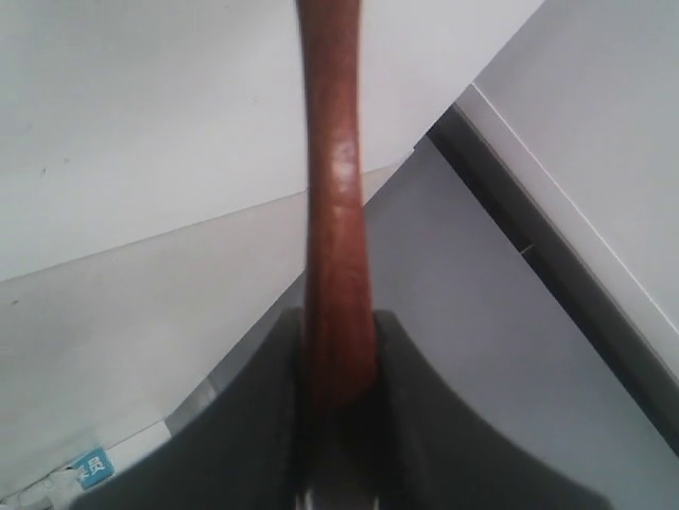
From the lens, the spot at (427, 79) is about 21.5 inches away.
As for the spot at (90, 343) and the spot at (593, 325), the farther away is the spot at (593, 325).
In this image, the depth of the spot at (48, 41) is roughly 9.8 inches.
